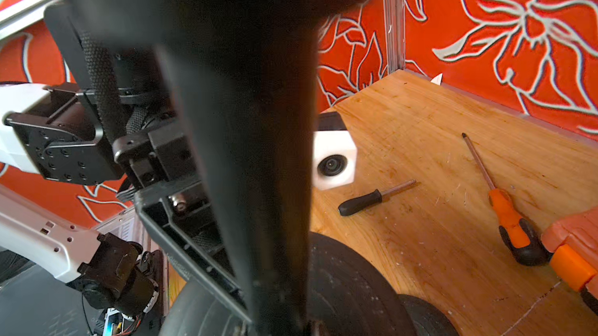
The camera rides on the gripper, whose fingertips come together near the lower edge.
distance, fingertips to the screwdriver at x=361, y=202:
396 mm.
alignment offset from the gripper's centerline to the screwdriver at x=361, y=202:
Right by 142 mm, then down by 145 mm.
